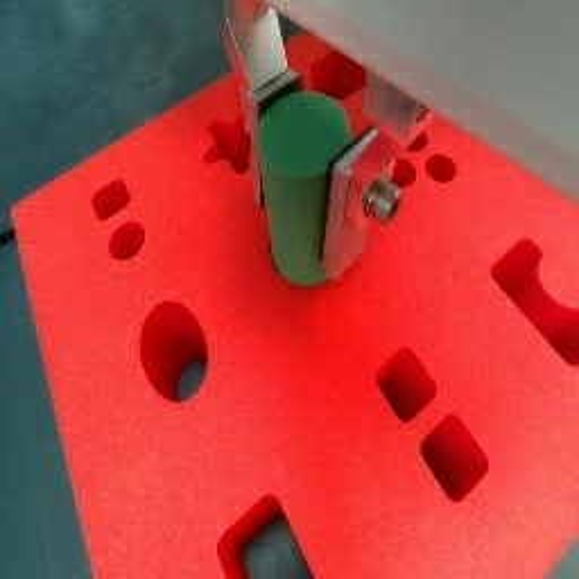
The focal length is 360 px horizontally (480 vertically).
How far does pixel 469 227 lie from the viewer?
0.165m

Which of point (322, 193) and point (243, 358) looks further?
point (243, 358)

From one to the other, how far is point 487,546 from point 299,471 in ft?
0.212

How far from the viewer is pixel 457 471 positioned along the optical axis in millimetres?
140

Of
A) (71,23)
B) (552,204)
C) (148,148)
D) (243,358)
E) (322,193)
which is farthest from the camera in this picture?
(71,23)

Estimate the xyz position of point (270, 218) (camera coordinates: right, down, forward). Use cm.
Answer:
(-0.5, -2.2, 14.0)

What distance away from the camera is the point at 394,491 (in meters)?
0.125

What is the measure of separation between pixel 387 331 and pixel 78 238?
15.5cm

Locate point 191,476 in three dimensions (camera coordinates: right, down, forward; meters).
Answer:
(-0.034, 0.051, 0.130)

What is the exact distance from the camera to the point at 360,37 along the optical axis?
0.252 feet

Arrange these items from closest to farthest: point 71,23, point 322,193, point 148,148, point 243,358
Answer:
1. point 322,193
2. point 243,358
3. point 148,148
4. point 71,23

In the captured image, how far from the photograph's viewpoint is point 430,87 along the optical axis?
70 millimetres

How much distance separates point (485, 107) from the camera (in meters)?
0.064

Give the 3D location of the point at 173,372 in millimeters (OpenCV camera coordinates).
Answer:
(-57, 31, 185)

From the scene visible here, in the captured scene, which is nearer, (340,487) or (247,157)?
(340,487)

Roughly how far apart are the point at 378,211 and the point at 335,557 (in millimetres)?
86

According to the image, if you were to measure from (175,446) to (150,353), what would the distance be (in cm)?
4.1

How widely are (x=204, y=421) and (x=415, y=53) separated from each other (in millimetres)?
115

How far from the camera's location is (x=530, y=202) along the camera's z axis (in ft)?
0.552

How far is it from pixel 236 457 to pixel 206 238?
0.080 m

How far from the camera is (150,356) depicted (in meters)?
0.162

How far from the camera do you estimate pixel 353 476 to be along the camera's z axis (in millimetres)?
127
